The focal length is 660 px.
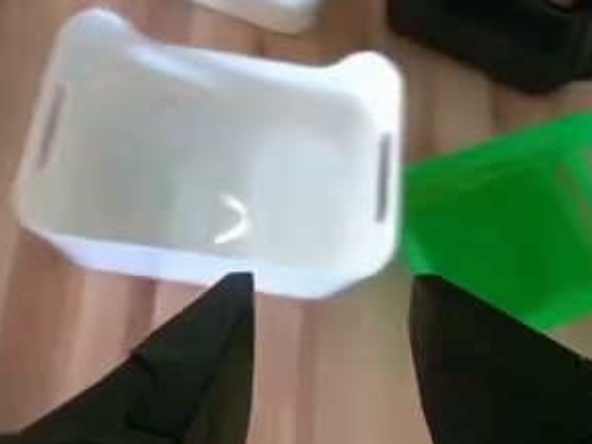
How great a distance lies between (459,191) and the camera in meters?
0.441

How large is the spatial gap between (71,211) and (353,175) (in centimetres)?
18.3

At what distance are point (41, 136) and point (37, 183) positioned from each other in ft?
0.084

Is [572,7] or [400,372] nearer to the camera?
[400,372]

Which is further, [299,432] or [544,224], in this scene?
[544,224]

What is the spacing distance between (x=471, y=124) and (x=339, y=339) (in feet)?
0.610

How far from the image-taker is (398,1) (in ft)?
1.481

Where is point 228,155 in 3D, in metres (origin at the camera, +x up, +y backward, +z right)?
(0.045, -0.438, -0.046)

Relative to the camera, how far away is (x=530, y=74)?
0.462 m

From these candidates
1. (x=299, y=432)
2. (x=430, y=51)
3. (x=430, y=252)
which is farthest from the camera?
(x=430, y=51)

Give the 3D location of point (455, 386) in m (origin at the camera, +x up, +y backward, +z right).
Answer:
(-0.021, -0.087, 0.021)

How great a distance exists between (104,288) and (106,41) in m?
0.149

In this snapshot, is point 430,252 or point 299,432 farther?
point 430,252

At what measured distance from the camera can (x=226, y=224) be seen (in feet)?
1.384

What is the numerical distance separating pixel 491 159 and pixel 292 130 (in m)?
0.132

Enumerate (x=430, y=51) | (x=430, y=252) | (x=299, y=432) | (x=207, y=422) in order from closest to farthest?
(x=207, y=422) < (x=299, y=432) < (x=430, y=252) < (x=430, y=51)

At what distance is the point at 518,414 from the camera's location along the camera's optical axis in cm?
7.1

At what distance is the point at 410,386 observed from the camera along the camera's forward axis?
1.335 feet

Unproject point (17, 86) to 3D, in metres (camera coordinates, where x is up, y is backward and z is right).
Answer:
(0.091, -0.433, -0.187)

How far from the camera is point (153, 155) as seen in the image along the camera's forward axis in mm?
431

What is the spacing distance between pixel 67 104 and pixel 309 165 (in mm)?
159

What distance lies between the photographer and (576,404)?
0.065 metres

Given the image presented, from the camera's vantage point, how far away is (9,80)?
43.3 centimetres
